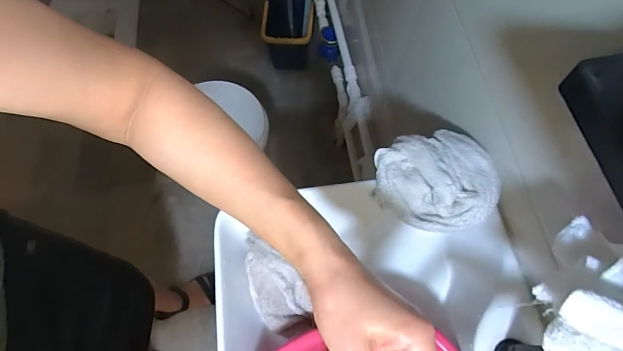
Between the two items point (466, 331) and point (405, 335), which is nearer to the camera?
point (405, 335)

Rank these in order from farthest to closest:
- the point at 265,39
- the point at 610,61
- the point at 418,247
the point at 265,39, the point at 418,247, the point at 610,61

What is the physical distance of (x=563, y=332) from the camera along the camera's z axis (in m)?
0.268

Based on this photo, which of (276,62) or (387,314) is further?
(276,62)

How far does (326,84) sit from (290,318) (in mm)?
1132

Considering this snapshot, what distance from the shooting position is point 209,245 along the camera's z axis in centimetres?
127.9

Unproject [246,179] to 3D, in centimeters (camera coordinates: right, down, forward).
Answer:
(-5.2, 0.3, 29.5)

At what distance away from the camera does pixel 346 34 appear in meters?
1.277

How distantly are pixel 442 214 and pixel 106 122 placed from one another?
384mm

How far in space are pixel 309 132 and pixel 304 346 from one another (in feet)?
3.842

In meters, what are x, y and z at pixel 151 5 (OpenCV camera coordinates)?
(-0.707, -0.750, 1.634)

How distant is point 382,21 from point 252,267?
3.203ft

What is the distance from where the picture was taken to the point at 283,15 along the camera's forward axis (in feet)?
5.320

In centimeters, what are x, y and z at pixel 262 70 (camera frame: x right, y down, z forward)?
(-20.3, -43.3, 153.4)

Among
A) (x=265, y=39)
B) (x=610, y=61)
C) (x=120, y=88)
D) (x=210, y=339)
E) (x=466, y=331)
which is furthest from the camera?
(x=265, y=39)

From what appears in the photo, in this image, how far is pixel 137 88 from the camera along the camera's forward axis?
0.282 metres

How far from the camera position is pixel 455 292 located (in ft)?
1.698

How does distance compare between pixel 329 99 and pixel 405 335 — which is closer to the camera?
pixel 405 335

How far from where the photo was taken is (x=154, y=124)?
0.960 feet

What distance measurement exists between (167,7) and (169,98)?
5.186 feet

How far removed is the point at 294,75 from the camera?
60.63 inches

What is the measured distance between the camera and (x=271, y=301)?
18.45 inches

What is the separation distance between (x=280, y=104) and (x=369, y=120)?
64.7cm
